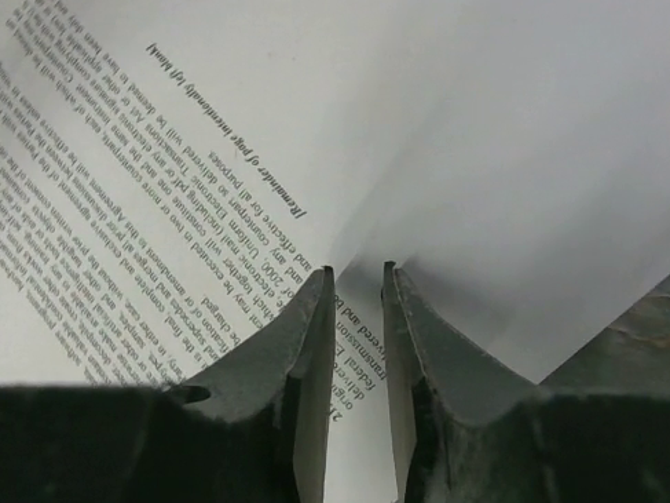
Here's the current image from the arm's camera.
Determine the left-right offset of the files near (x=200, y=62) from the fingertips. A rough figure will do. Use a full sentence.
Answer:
The off-center distance of the files near (x=200, y=62) from the gripper centerline is 5 cm to the left.
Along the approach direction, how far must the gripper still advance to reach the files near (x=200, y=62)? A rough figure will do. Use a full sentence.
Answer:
Ignoring sideways offset, the files near (x=200, y=62) is ahead of the fingertips along the approach axis by 6 cm.
